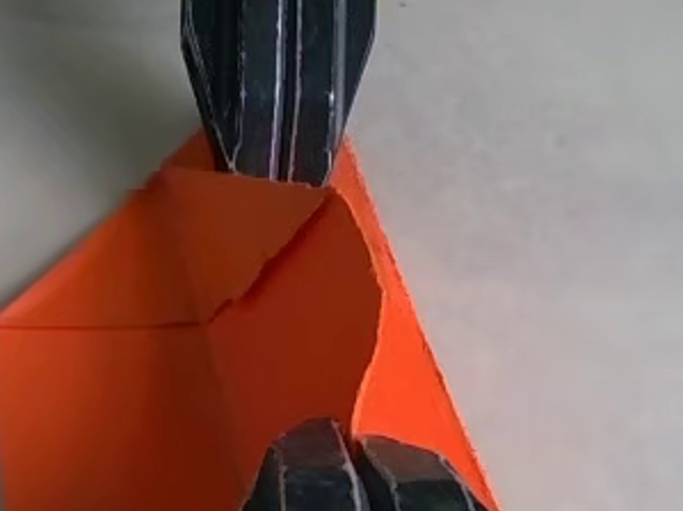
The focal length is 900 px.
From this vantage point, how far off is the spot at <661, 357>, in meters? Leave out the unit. 0.167
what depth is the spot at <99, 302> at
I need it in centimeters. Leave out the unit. 14.2
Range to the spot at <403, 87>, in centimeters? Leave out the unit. 19.7
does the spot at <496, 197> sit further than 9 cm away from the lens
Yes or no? yes
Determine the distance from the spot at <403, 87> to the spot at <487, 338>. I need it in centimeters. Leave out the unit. 6.4
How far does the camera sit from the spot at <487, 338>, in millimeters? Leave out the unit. 159
